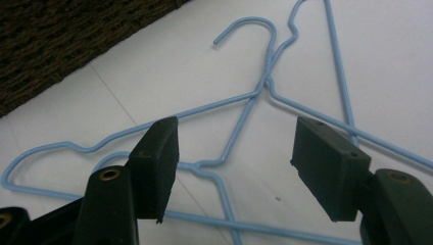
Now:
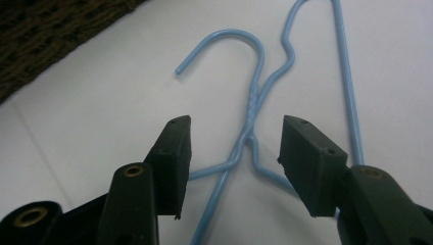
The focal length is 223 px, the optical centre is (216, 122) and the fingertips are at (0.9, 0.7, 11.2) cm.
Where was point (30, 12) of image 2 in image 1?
[117, 1]
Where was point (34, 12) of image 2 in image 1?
[119, 1]
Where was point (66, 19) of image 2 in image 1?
[136, 8]
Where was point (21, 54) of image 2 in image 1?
[105, 30]
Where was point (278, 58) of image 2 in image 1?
[286, 34]
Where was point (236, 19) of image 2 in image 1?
[255, 12]
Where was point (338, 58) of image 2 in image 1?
[329, 34]
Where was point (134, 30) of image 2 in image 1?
[180, 19]
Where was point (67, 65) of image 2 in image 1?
[132, 41]
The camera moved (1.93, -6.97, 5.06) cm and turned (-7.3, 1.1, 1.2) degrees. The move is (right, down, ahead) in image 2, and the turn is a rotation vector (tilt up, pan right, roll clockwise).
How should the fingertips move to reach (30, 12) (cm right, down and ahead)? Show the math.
In image 1: (117, 1)
Lens distortion: small
With the camera's turn undone = (117, 1) rotated by (7.3, -1.1, -1.2) degrees = (100, -38)
Disparity in x = 100 - 30 = 70 px
Pixels from centre = 100 - 216 = -116 px
Depth = (focal length * move right - pixels from centre * move ahead) / disparity = (223 * 1.93 - (-116) * 5.06) / 70 = (430.39 - (-586.96)) / 70 = 1017.35 / 70 = 14.5 cm
Right of the camera = (x - centre x) * depth / focal length = (30 - 216) * 14.5 / 223 = -12.1 cm
Down from the camera = (y - centre y) * depth / focal length = (12 - 122) * 14.5 / 223 = -7.2 cm
Offset = (right, down, depth) - fingertips = (-12.1, -7.2, 14.5) - (0.9, 0.7, 11.2) = (-13.0, -7.9, 3.3) cm
Would closing now pinch that exact spot? no
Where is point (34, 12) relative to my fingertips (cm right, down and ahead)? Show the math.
In image 1: (119, 1)
Lens distortion: small
With the camera's turn undone = (119, 1) rotated by (7.3, -1.1, -1.2) degrees = (102, -38)
Disparity in x = 102 - 34 = 68 px
Pixels from centre = 102 - 216 = -114 px
Depth = (focal length * move right - pixels from centre * move ahead) / disparity = (223 * 1.93 - (-114) * 5.06) / 68 = (430.39 - (-576.84)) / 68 = 1007.23 / 68 = 14.8 cm
Right of the camera = (x - centre x) * depth / focal length = (34 - 216) * 14.8 / 223 = -12.1 cm
Down from the camera = (y - centre y) * depth / focal length = (12 - 122) * 14.8 / 223 = -7.3 cm
Offset = (right, down, depth) - fingertips = (-12.1, -7.3, 14.8) - (0.9, 0.7, 11.2) = (-13.0, -8.0, 3.6) cm
Would closing now pinch that exact spot? no
